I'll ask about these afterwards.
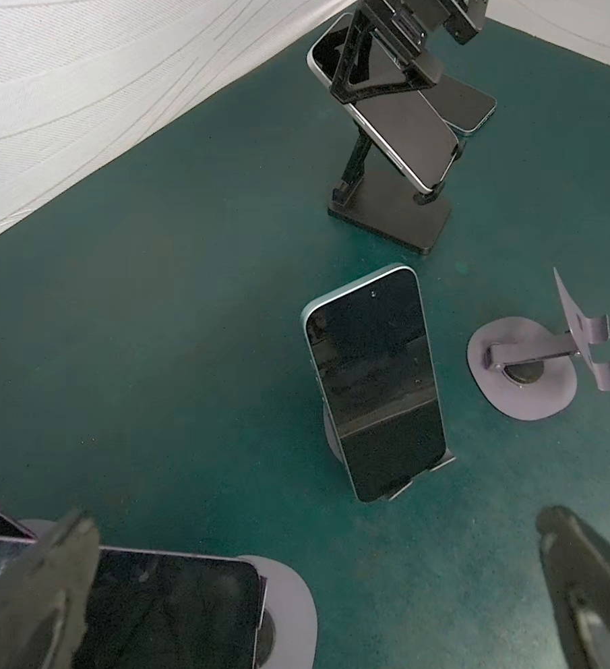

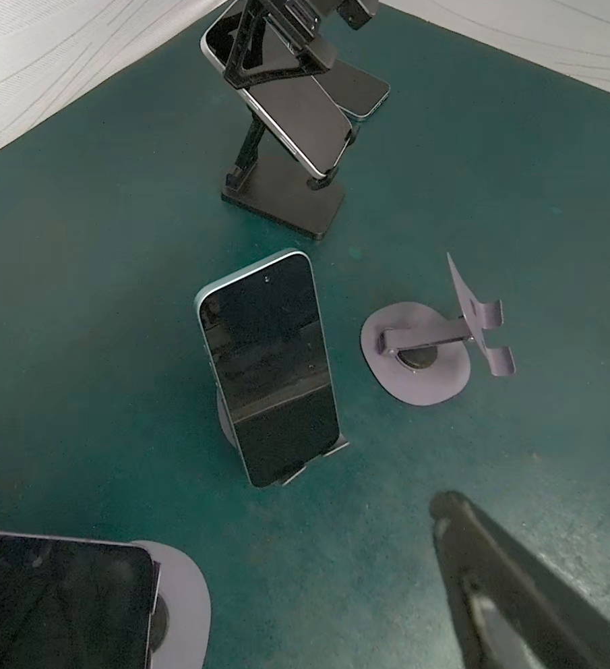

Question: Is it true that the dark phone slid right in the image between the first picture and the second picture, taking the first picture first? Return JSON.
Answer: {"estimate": "no"}

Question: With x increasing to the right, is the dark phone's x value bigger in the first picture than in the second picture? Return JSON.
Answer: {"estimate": "yes"}

